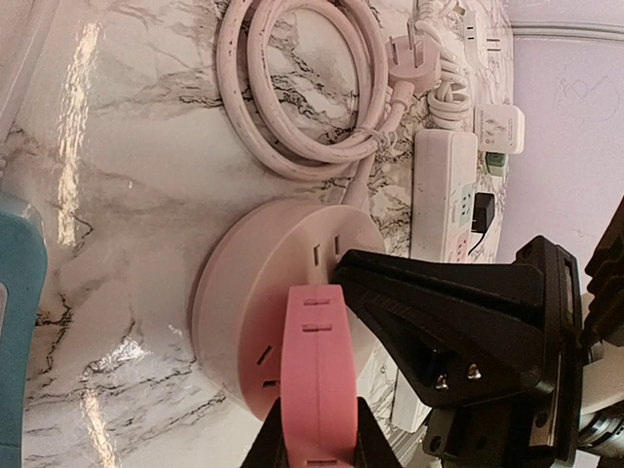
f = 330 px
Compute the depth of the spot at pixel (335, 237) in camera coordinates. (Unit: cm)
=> 13
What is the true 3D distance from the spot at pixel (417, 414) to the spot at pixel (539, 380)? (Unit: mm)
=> 249
